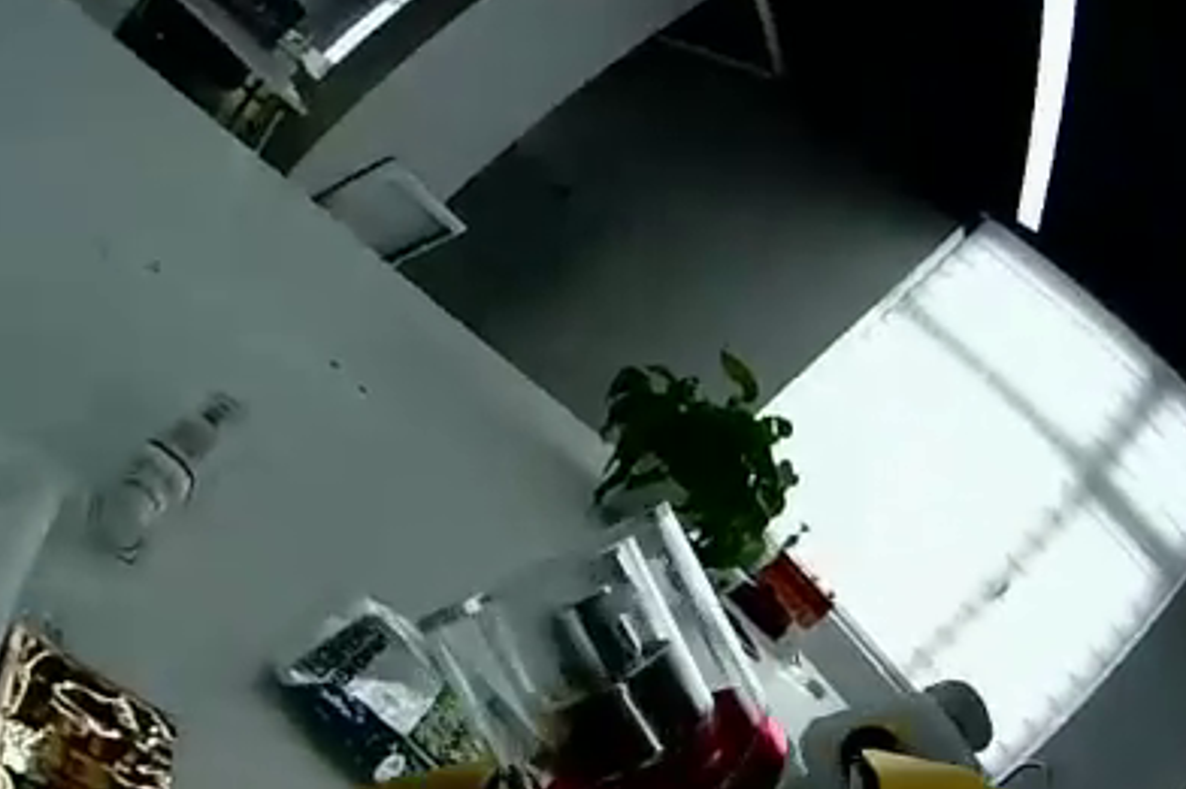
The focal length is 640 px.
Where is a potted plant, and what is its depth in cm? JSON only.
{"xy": [700, 451], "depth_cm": 98.6}
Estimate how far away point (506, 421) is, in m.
0.920
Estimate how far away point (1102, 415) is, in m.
2.265
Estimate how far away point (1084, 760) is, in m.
1.898
